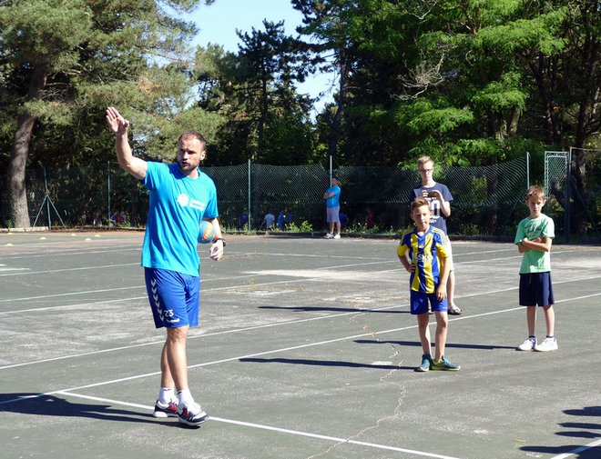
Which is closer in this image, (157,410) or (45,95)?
(157,410)

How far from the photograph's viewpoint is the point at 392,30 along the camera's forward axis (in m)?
33.5

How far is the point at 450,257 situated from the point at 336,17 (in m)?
28.4

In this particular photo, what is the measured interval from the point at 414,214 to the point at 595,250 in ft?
53.0

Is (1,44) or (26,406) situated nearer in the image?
(26,406)

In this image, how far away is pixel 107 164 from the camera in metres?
39.8

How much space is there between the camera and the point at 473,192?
97.1 feet

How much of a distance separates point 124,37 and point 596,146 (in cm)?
2119

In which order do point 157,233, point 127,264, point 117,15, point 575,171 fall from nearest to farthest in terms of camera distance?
point 157,233
point 127,264
point 575,171
point 117,15

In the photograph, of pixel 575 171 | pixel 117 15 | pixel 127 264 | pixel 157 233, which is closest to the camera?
pixel 157 233

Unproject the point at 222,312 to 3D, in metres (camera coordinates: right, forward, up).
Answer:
(-1.03, 12.15, -1.10)

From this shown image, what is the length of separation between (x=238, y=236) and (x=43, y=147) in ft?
49.3

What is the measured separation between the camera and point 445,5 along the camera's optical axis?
1241 inches

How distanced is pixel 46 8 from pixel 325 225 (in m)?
13.7

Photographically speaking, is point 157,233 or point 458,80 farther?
point 458,80

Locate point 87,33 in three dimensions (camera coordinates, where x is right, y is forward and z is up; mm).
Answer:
(-8635, 37312, 7988)

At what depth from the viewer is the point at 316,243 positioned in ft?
91.4

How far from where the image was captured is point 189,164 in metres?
6.52

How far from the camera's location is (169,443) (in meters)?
5.84

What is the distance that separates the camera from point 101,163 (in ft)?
148

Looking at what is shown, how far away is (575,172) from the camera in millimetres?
28266

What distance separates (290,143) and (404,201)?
15.3 metres

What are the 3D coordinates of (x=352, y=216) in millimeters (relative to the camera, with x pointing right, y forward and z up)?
(1911, 33531, 465)
